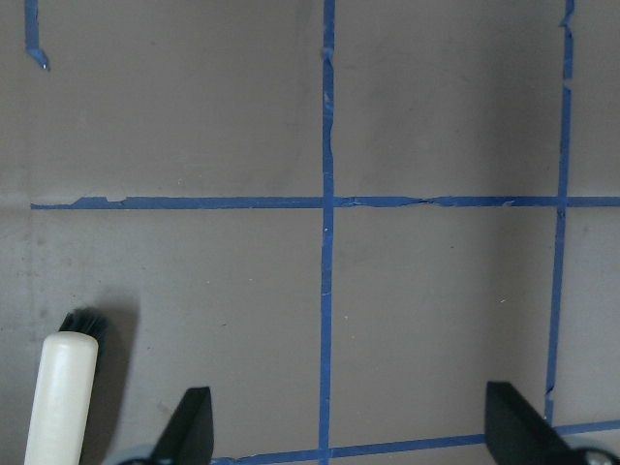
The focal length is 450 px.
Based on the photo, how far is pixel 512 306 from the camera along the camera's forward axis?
0.444 metres

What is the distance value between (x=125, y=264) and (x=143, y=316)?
4.7 cm

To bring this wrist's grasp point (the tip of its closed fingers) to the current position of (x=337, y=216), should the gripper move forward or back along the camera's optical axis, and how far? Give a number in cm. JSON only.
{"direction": "forward", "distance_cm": 24.9}

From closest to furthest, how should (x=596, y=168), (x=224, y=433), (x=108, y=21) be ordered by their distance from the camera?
(x=108, y=21), (x=224, y=433), (x=596, y=168)

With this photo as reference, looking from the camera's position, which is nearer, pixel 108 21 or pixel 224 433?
pixel 108 21

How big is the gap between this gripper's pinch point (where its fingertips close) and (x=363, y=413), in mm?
296

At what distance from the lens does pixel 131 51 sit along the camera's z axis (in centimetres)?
37.0

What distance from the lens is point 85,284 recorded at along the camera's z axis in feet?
1.252

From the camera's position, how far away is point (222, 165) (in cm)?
39.0

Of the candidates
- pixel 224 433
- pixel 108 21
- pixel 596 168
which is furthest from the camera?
pixel 596 168

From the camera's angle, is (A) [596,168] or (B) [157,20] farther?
(A) [596,168]

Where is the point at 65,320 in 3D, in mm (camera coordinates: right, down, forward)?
(-209, 74, 381)

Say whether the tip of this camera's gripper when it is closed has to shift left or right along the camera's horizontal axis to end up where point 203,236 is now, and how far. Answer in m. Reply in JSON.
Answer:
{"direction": "left", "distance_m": 0.106}

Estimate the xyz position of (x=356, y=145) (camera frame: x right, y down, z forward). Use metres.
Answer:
(0.040, -0.078, 0.406)

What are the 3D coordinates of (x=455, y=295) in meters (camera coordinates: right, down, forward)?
(0.138, 0.061, 0.434)

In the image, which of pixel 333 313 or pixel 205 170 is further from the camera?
pixel 333 313

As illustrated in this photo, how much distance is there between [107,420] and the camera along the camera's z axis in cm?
39.4

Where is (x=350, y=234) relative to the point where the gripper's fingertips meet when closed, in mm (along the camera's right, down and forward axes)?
(23, -55, 252)

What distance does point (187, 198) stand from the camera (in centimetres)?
38.8

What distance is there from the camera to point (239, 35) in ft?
1.253

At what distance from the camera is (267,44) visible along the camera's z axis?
0.386m

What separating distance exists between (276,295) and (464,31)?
296 millimetres

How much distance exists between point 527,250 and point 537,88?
155 millimetres

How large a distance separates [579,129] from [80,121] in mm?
456

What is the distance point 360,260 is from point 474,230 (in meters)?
0.114

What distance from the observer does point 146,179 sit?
0.381m

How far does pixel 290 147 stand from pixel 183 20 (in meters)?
0.136
